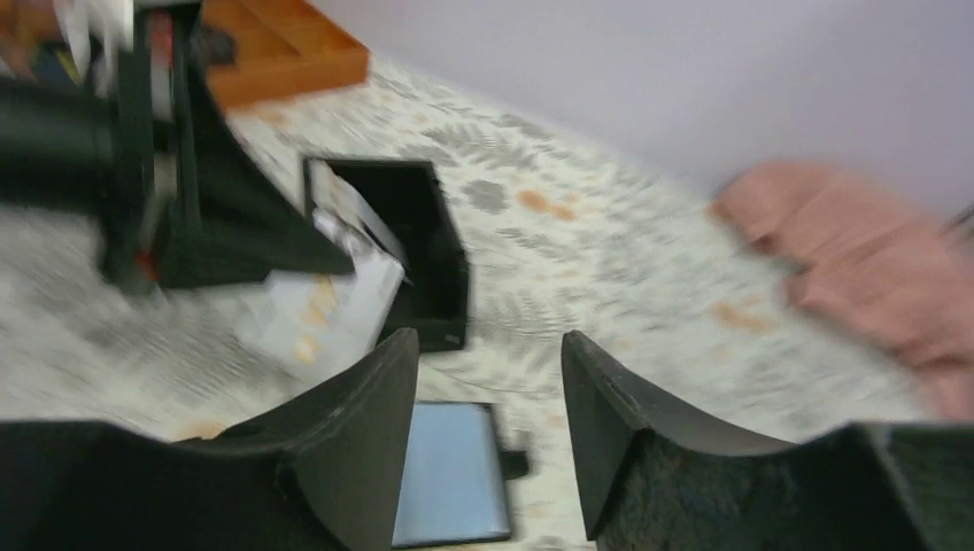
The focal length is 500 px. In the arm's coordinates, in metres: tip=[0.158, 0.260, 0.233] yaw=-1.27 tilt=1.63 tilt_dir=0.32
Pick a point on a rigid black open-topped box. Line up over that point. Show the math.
Rigid black open-topped box: at (396, 184)
Spot straight below the gripper: (379, 550)
Error right in the picture: about -0.037 m (measured in the arm's xy plane; from this camera angle, the point appears right of the landing spot)
Error up in the picture: about 0.299 m
Picture right, in the arm's axes = (cos(yaw), sin(yaw)) = (cos(-1.27), sin(-1.27)) = (0.296, -0.955)
Picture up, in the arm's axes = (-sin(yaw), cos(yaw)) = (0.955, 0.296)
Move = error right * picture right + error up * picture up = -0.037 * (0.296, -0.955) + 0.299 * (0.955, 0.296) = (0.275, 0.124) m
Goal = tip + move = (0.158, 0.260) + (0.275, 0.124) = (0.433, 0.384) m
Length of the move = sqrt(0.275^2 + 0.124^2) = 0.302 m
Lined up to begin with (within 0.02 m)? 0.302 >= 0.02, so no
